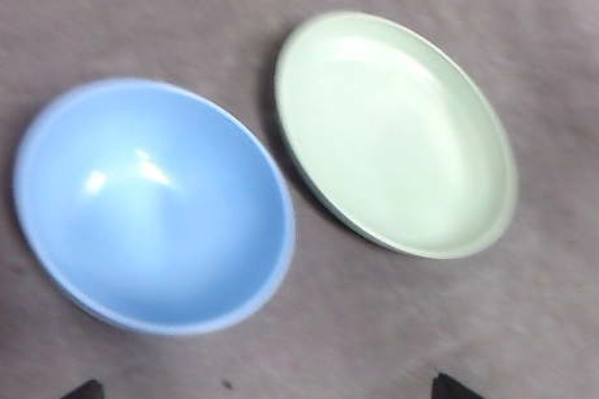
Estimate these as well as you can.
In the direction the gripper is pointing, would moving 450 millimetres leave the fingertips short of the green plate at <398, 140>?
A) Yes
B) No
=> B) No
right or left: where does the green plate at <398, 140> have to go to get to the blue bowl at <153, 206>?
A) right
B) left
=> B) left
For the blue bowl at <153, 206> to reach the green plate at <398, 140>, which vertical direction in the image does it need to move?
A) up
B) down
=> A) up
